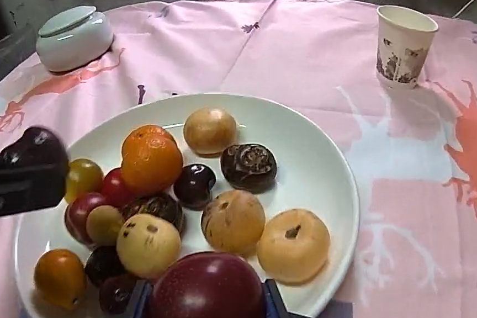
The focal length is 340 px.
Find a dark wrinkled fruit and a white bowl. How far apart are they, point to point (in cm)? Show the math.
Dark wrinkled fruit: pixel (247, 165), depth ~ 25.1 cm
White bowl: pixel (75, 36), depth ~ 47.1 cm
Difference in the image plane ~ 34.3 cm
Depth difference = 47.1 - 25.1 = 22.0 cm
Total distance = sqrt(difference in the image plane**2 + depth difference**2) = sqrt(34.3**2 + 22.0**2) = 40.7 cm
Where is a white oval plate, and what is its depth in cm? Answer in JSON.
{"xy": [315, 178], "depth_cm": 24.5}
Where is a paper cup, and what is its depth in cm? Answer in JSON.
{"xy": [407, 31], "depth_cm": 26.8}
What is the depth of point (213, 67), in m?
0.417
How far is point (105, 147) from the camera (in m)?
0.308
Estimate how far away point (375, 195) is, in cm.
24.1
